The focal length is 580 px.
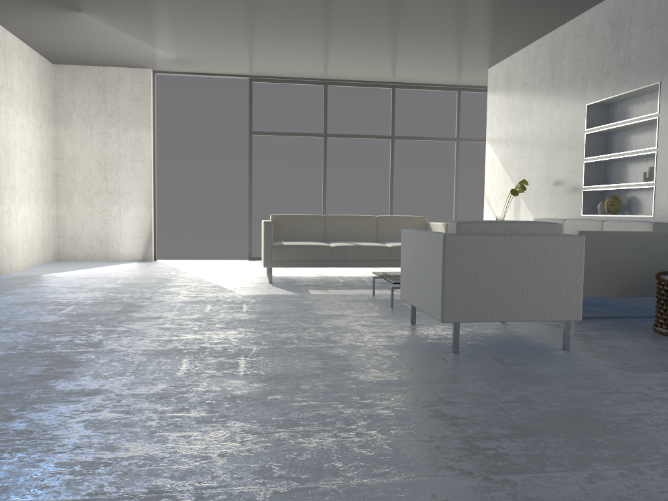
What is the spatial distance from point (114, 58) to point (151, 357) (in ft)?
17.8

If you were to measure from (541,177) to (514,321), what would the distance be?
3.43m

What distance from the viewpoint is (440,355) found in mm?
2839

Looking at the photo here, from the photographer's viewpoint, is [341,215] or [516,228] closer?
[516,228]

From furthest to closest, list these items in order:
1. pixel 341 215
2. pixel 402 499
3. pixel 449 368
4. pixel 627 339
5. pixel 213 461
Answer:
1. pixel 341 215
2. pixel 627 339
3. pixel 449 368
4. pixel 213 461
5. pixel 402 499

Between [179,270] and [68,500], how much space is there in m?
5.33

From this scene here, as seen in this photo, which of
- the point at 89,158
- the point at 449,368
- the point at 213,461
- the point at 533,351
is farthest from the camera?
the point at 89,158

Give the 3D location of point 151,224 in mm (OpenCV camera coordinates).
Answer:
(-2400, -339, 7616)

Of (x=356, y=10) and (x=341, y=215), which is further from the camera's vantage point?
(x=341, y=215)

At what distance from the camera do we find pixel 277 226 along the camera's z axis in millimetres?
6075

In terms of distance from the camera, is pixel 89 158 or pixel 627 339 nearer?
pixel 627 339

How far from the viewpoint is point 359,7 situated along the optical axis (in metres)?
5.12

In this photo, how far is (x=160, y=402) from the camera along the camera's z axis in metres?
2.09

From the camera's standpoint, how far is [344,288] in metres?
5.22

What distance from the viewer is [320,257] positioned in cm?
555

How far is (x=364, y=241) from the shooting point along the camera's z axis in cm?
622

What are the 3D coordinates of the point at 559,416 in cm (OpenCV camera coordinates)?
(78, 57, 200)

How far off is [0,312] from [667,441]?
383 cm

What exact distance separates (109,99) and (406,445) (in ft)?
22.8

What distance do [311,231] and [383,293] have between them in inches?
58.4

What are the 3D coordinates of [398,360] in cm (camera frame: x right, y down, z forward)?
(31, 52, 273)

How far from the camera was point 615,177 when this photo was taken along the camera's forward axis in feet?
16.6

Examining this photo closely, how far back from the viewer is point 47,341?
119 inches
